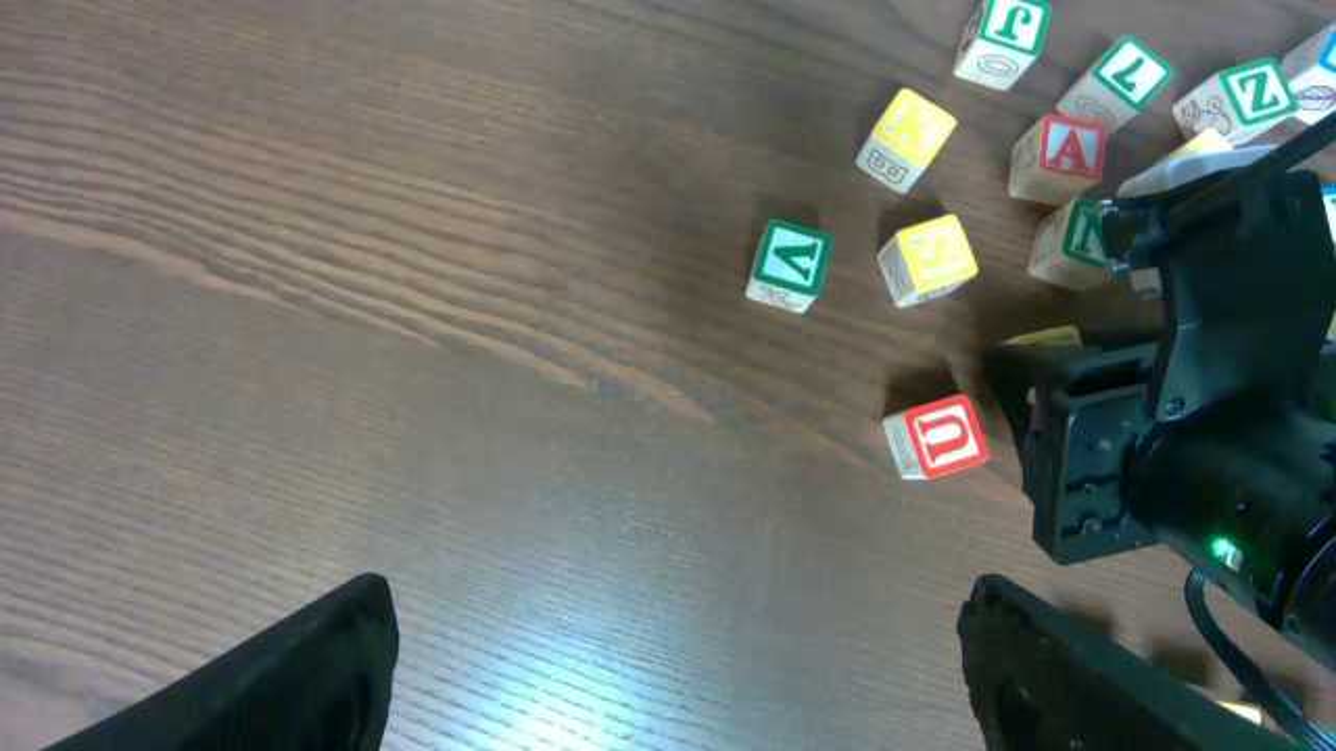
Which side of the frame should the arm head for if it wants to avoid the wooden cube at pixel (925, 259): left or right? left
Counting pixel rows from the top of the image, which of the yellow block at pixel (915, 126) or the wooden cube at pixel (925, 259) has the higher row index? the wooden cube
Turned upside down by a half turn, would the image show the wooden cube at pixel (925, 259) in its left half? yes
